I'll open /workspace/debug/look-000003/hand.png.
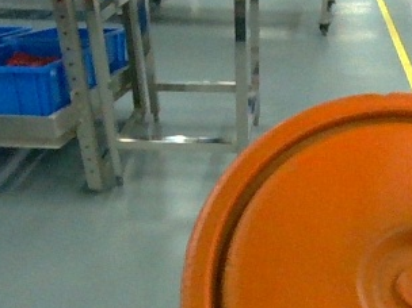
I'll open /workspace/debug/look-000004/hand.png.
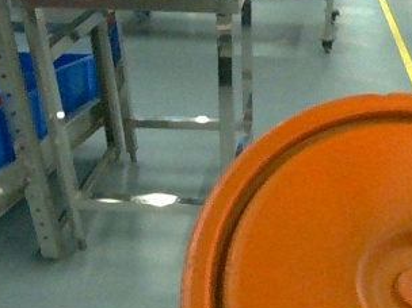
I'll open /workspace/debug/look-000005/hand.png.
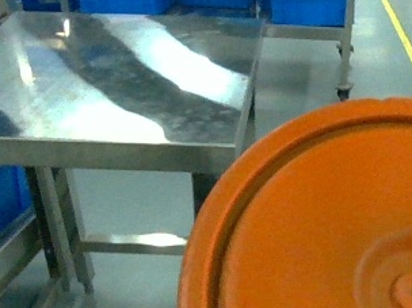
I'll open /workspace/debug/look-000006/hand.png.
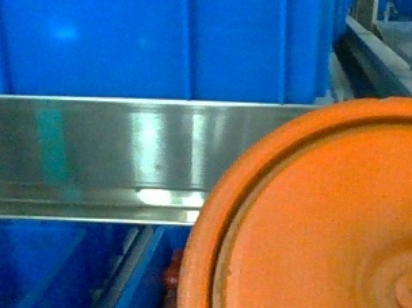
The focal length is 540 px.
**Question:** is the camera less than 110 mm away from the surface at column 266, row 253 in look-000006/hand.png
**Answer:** yes

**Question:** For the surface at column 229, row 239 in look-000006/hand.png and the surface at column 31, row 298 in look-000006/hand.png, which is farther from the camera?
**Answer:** the surface at column 31, row 298 in look-000006/hand.png

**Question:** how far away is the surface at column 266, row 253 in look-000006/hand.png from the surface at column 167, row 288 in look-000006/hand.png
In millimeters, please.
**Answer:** approx. 982 mm

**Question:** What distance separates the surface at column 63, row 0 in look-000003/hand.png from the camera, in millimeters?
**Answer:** approx. 1704 mm

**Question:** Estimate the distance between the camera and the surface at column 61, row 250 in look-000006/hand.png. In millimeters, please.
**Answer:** approx. 1085 mm

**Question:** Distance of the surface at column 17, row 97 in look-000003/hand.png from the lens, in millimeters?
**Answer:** approx. 1793 mm

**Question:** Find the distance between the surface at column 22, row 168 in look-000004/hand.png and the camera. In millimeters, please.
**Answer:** approx. 1534 mm

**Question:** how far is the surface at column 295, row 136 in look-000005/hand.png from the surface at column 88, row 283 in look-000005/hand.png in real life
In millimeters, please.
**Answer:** approx. 1575 mm

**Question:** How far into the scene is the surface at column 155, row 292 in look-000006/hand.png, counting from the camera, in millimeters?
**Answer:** approx. 957 mm

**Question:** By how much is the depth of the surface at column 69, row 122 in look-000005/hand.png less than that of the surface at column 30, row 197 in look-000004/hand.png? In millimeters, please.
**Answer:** 851 mm

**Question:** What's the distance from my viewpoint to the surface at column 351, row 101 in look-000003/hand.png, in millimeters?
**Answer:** approx. 68 mm

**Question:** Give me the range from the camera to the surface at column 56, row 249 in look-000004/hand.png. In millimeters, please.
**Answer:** approx. 1670 mm

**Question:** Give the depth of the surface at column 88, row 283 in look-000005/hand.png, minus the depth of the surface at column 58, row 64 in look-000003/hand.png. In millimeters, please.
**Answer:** -282 mm

